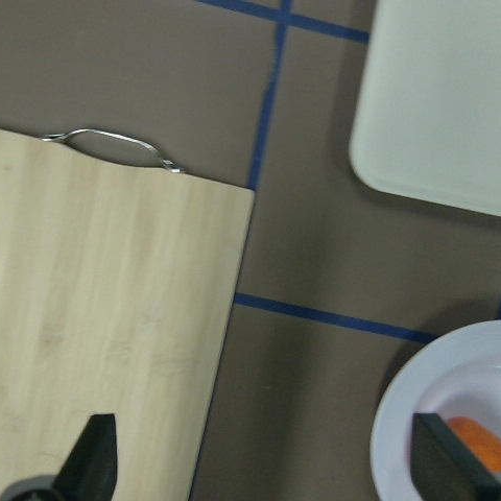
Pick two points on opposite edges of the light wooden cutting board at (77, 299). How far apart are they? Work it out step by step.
True size ≈ 27.9 cm
Endpoints: (42, 474), (106, 161)
Size in pixels = sqrt((106 - 42)^2 + (474 - 161)^2) = 319 px
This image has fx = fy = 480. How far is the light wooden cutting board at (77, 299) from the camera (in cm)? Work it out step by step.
Distance = focal length * true size / size in pixels = 480 * 27.9 / 319 = 42.0 cm
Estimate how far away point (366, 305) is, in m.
0.428
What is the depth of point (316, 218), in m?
0.418
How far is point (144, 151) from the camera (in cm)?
40.6
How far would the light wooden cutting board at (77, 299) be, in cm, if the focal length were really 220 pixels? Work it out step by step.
Distance = focal length * true size / size in pixels = 220 * 27.9 / 319 = 19.2 cm
